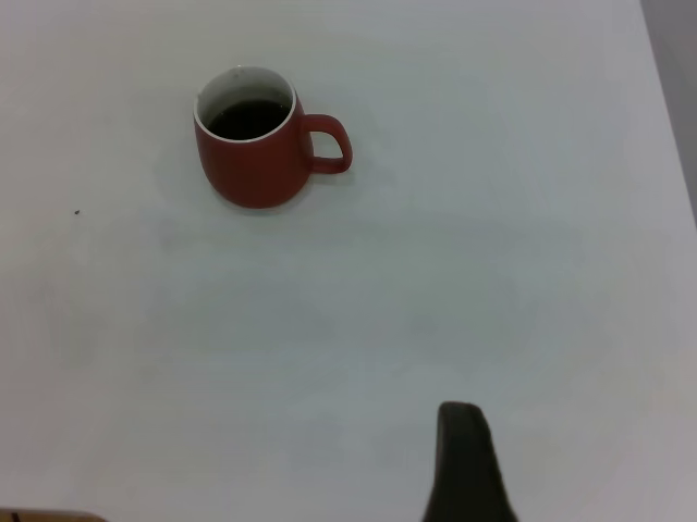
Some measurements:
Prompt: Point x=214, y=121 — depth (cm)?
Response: 55.7 centimetres from the camera.

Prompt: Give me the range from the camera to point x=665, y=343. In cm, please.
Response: 50.9 centimetres.

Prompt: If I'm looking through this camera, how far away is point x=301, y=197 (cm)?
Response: About 58.2 centimetres.

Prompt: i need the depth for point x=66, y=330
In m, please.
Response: The depth is 0.526 metres.

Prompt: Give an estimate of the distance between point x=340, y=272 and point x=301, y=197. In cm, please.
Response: It's about 8.3 centimetres.

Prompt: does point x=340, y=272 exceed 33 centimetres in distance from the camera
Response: yes

